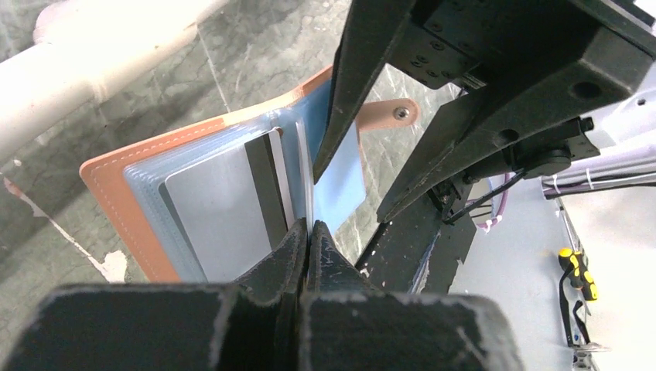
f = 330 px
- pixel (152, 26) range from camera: 14.9 cm.
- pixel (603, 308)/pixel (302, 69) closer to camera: Pixel (302, 69).
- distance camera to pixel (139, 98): 19.8 cm.
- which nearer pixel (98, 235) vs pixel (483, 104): Pixel (483, 104).
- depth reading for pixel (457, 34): 13.1 cm.
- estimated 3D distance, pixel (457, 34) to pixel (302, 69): 18.3 cm.
